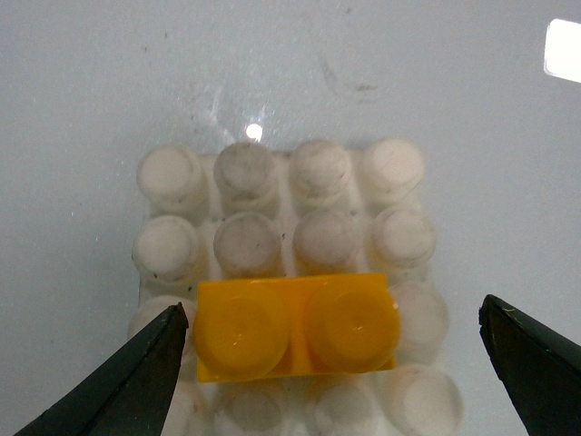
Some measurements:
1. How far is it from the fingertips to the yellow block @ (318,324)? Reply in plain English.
Right now, the yellow block @ (318,324) is 0.8 cm from the gripper tips.
